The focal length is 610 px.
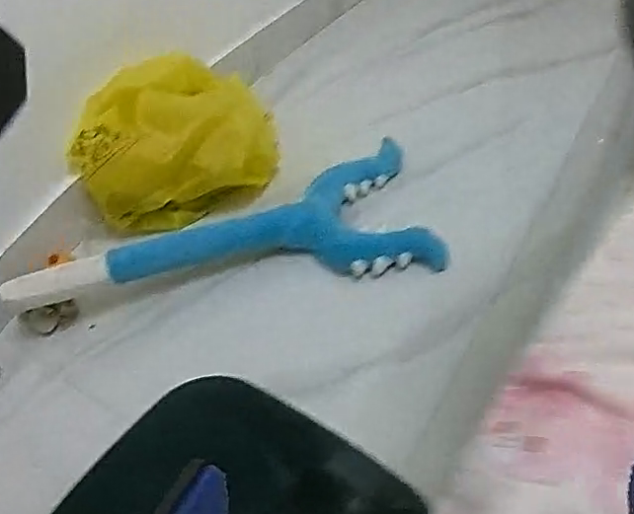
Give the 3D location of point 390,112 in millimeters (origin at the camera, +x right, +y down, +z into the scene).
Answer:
(129, -265, 1089)

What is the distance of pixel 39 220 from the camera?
0.949 metres

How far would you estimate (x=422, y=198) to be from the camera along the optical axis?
90.2cm

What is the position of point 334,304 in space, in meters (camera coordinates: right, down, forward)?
(0.022, 0.062, 0.791)

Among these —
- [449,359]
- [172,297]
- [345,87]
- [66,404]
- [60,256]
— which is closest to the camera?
[449,359]

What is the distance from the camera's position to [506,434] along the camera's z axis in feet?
0.565

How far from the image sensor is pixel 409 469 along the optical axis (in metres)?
0.607

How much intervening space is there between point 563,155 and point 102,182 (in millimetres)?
730

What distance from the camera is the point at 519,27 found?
1.243 m

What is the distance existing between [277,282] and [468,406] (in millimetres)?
328

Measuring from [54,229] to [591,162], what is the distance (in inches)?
34.92

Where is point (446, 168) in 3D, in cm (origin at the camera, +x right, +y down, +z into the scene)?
(20.3, -14.2, 94.0)

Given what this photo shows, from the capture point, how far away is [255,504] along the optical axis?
0.491 m

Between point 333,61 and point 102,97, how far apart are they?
1.757 feet

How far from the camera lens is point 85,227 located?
40.08 inches

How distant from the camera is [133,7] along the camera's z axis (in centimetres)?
98.9

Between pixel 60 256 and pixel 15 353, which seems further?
pixel 60 256

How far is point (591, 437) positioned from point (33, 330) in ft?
3.052

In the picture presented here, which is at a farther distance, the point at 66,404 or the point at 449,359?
the point at 66,404

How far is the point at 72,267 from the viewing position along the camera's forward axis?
0.818 m

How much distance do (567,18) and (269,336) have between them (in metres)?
1.017

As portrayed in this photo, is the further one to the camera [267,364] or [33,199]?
[33,199]

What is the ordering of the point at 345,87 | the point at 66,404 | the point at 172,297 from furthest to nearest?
1. the point at 345,87
2. the point at 172,297
3. the point at 66,404
